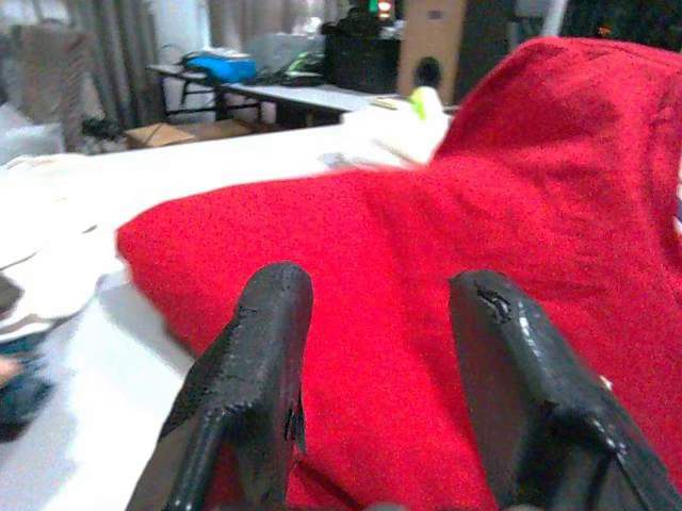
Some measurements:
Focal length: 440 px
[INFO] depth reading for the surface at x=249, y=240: 26.4 cm
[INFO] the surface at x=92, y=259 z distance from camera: 37.4 cm
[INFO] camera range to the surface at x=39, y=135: 113.0 cm
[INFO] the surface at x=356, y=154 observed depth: 64.0 cm
